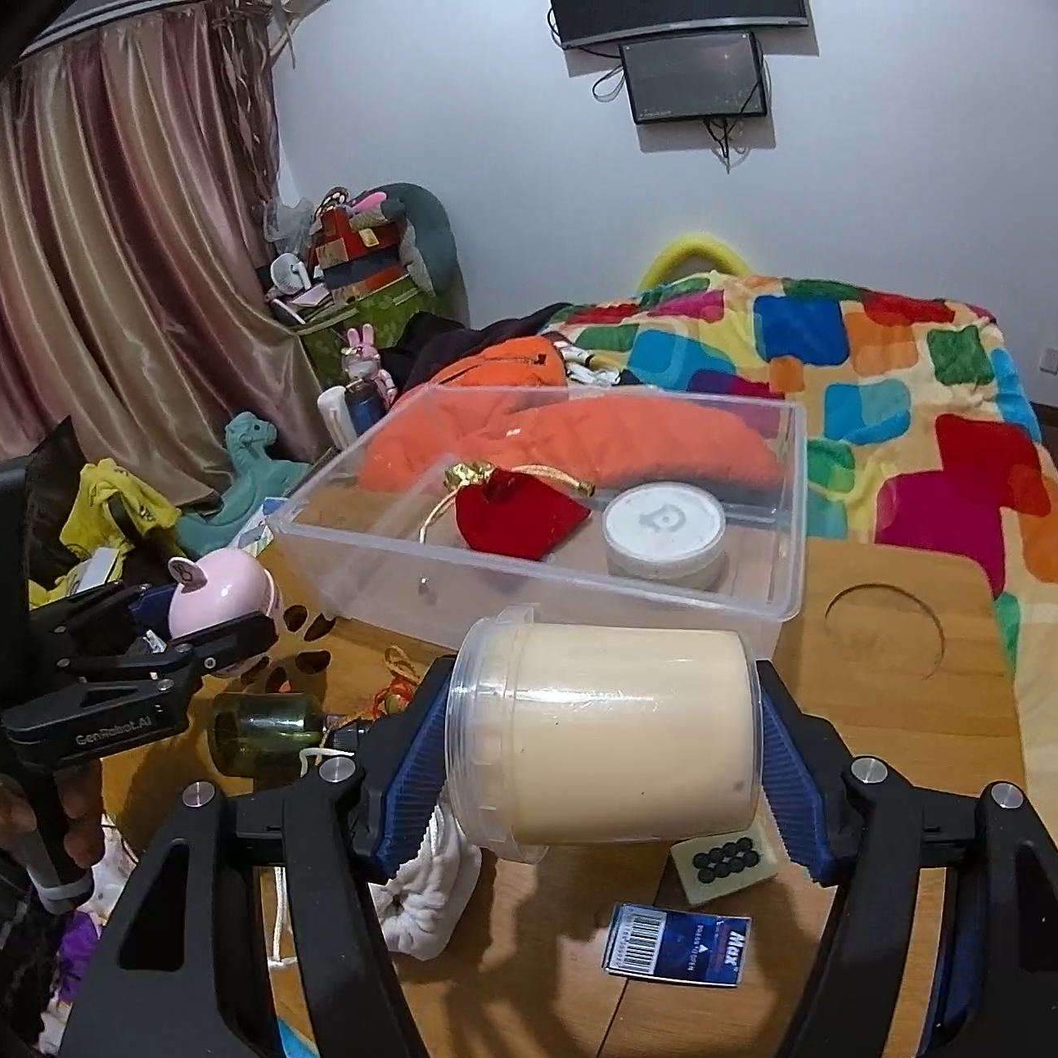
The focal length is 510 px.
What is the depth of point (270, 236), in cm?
144.1
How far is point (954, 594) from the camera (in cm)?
23.5
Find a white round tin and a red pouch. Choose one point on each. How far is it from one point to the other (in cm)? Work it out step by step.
White round tin: pixel (663, 529), depth: about 25.5 cm
Red pouch: pixel (518, 512), depth: about 30.9 cm
Offset in the image plane: about 8.3 cm
Depth offset = 30.9 - 25.5 = 5.4 cm
Total distance = sqrt(offset in the image plane^2 + depth offset^2) = sqrt(8.3^2 + 5.4^2) = 9.9 cm
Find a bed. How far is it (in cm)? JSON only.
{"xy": [935, 426], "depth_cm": 49.2}
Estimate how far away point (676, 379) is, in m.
0.696
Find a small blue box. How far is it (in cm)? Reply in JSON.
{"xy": [677, 942], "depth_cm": 12.9}
